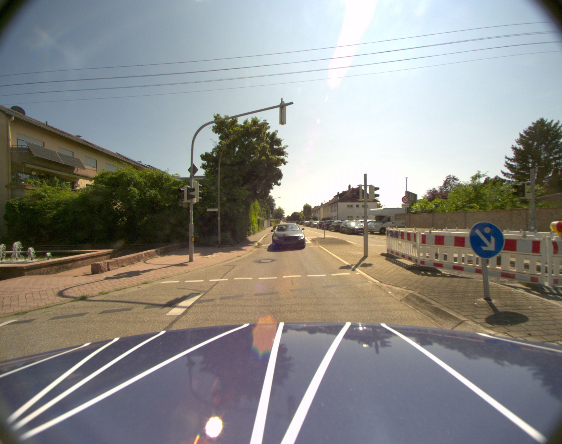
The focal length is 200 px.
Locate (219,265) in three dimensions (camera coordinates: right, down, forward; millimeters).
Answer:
(-2609, 1706, 8183)

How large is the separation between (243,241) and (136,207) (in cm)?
747

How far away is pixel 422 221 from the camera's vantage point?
14.6 meters

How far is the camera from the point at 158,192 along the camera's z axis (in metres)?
13.3

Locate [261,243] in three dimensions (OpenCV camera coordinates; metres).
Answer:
(-1.66, 1.56, 15.95)

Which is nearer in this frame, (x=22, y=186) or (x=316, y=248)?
(x=316, y=248)

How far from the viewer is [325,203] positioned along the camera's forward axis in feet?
253

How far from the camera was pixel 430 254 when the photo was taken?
789cm

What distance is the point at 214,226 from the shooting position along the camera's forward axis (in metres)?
13.7

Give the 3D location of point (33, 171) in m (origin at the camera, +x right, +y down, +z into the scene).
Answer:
(-19.68, -4.14, 15.63)

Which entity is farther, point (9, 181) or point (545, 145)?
point (545, 145)

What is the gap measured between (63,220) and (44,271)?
7371 mm

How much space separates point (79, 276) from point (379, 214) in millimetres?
23385

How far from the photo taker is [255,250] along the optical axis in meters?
12.4

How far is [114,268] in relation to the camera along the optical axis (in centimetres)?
684

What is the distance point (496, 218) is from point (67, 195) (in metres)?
25.6

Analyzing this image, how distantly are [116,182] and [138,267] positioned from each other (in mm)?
7318

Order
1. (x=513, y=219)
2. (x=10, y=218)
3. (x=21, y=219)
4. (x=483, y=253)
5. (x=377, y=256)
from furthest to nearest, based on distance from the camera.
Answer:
(x=10, y=218) → (x=21, y=219) → (x=513, y=219) → (x=377, y=256) → (x=483, y=253)

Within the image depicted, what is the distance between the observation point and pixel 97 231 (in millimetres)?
12007

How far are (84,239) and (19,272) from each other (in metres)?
7.56

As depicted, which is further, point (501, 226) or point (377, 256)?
point (501, 226)

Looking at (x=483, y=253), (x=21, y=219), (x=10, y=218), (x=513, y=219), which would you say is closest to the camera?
(x=483, y=253)

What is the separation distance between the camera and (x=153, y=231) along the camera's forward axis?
11.8 m
